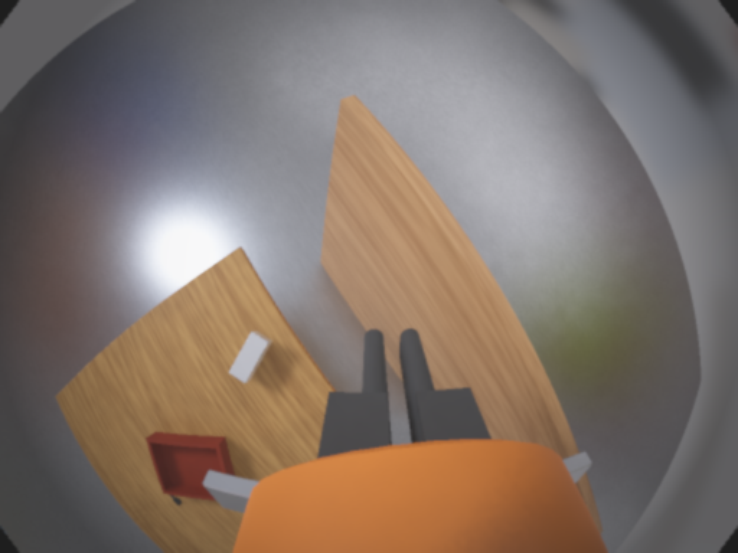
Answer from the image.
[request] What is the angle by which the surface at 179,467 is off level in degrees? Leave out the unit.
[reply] 0
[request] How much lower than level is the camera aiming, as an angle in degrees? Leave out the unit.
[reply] 75
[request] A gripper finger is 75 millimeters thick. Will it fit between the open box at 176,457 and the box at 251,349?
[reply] Yep
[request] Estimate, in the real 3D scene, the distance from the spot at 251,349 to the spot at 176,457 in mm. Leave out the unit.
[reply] 291
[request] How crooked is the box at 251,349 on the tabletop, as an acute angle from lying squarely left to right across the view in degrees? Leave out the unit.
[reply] 60
